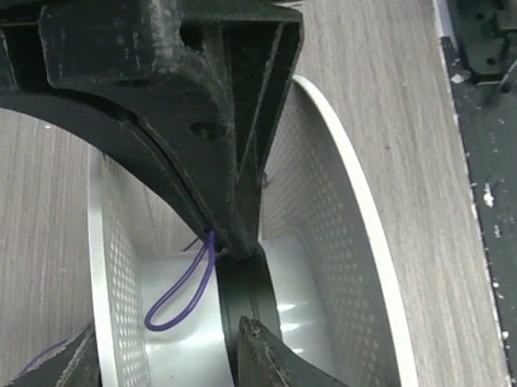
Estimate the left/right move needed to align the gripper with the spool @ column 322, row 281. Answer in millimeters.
Right 47 mm.
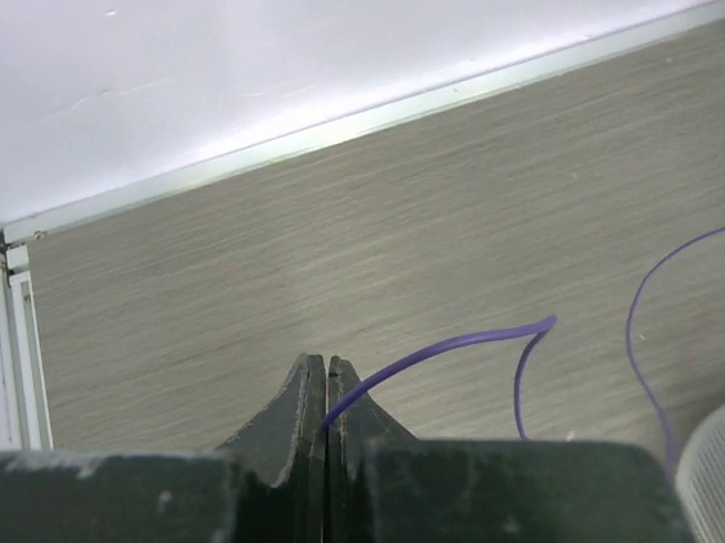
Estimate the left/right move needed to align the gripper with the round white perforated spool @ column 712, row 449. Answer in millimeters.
Right 304 mm.
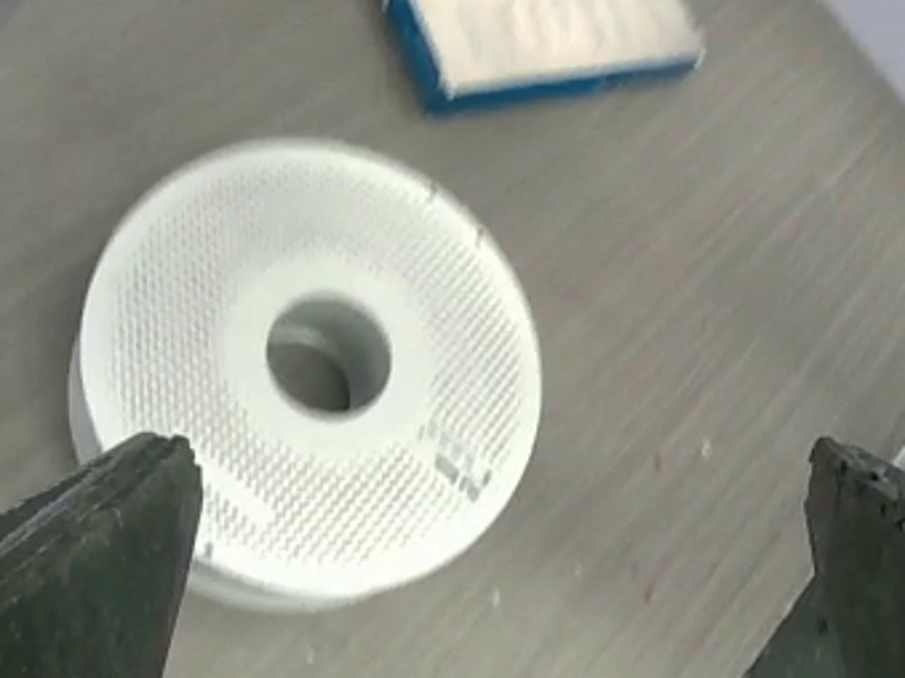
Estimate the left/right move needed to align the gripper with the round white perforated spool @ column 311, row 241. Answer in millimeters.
Left 88 mm.
